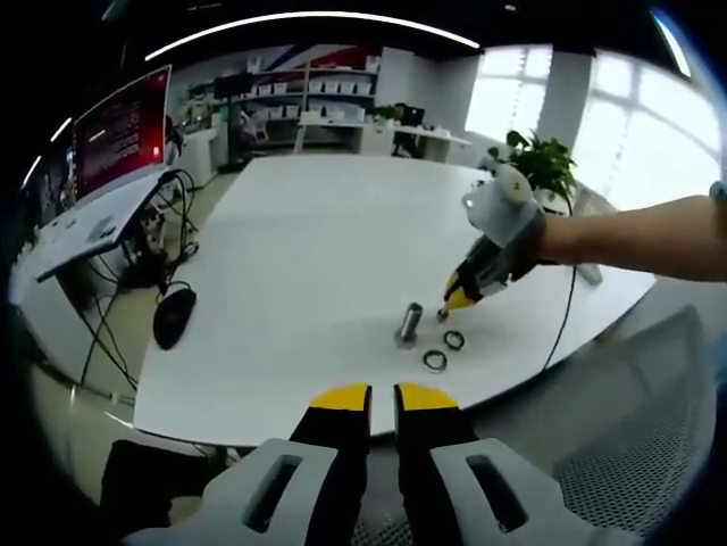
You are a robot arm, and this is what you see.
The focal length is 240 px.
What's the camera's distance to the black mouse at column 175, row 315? 0.273 meters
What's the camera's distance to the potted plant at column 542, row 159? 0.729 meters
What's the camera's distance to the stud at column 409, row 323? 0.302 meters
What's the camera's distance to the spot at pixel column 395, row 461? 0.211 meters
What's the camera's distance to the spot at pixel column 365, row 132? 2.698 meters
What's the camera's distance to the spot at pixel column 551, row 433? 0.227 meters
